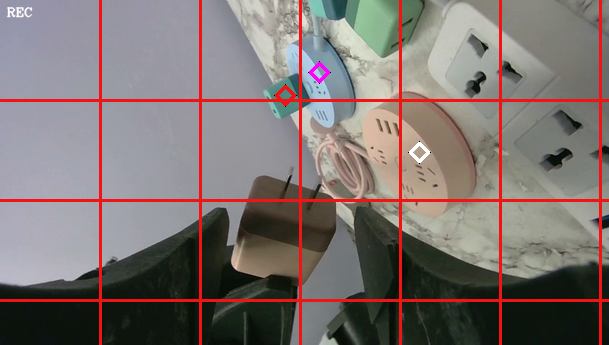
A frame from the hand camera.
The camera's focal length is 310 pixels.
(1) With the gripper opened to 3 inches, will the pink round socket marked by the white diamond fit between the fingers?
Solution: No
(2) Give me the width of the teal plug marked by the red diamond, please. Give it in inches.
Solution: 1.9
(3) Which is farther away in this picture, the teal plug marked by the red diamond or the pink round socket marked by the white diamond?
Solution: teal plug
